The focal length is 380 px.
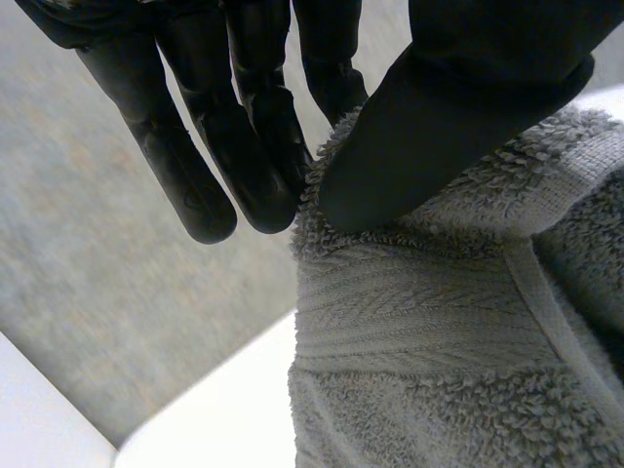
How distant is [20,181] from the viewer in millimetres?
612

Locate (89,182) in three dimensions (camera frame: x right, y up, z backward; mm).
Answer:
(-376, 92, -639)

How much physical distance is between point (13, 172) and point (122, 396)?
424 mm

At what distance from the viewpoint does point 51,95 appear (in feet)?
2.007

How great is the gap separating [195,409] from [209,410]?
48 millimetres

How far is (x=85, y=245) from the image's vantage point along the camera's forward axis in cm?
64.7

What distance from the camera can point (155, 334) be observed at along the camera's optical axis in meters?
0.693

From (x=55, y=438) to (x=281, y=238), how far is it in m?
0.476

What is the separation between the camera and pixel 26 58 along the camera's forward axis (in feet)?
1.967

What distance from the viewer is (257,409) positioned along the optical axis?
52.4 cm

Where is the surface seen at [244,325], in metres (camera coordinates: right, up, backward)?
(-0.132, -0.170, -0.739)

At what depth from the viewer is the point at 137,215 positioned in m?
0.665

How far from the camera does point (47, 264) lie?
0.634 m

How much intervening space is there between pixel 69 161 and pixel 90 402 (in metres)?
0.422

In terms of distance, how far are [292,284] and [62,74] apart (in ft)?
1.741

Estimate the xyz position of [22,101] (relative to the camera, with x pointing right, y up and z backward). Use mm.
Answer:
(-460, 215, -602)

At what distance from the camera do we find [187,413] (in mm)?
631

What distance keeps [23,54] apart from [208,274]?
1.499ft
